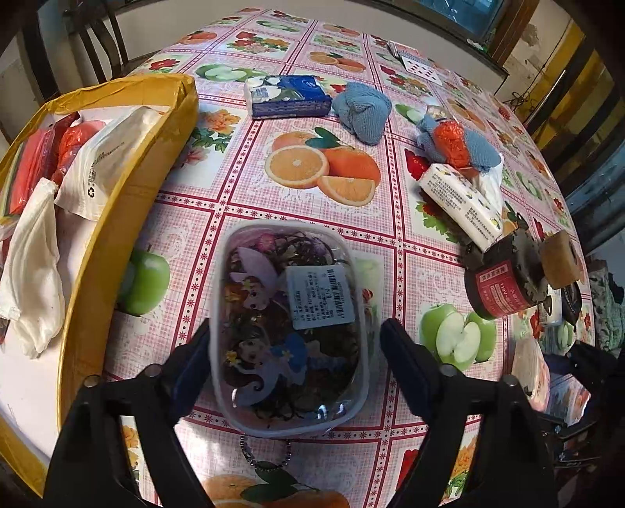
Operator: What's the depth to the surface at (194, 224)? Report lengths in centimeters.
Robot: 14.0 cm.
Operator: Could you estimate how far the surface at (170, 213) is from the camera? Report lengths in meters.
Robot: 0.140 m.
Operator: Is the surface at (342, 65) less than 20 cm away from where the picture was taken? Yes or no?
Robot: No.
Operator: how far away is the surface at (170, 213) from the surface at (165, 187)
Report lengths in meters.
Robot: 0.023 m.
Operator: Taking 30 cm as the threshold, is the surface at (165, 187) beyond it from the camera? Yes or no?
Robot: No.
